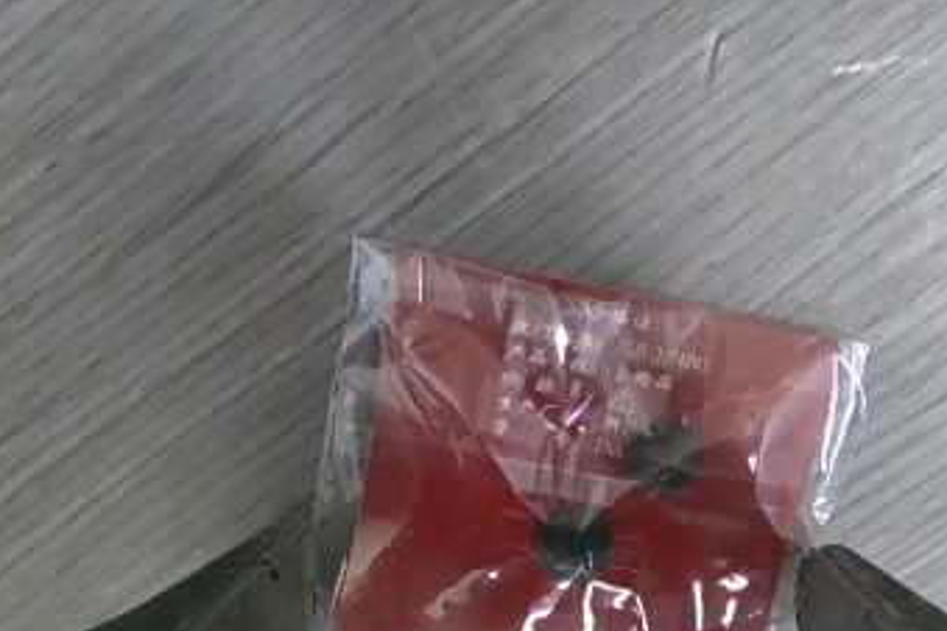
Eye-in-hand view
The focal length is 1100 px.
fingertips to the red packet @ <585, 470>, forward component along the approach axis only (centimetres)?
0.6 centimetres
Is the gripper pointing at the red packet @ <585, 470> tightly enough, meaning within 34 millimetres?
yes
